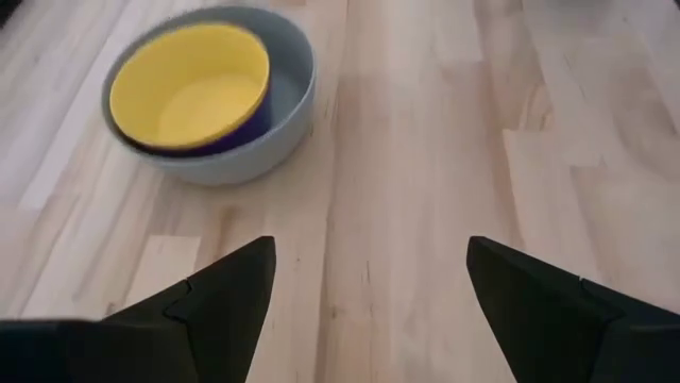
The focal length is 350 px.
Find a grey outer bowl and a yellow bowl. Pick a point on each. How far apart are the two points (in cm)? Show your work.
Grey outer bowl: pixel (232, 166), depth: about 23.6 cm
Yellow bowl: pixel (192, 80), depth: about 29.0 cm
Difference in the image plane: about 9.3 cm
Depth difference = 29.0 - 23.6 = 5.4 cm
Total distance = sqrt(difference in the image plane^2 + depth difference^2) = sqrt(9.3^2 + 5.4^2) = 10.8 cm
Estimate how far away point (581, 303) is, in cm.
6.3
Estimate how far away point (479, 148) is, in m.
0.28
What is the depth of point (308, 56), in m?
0.27
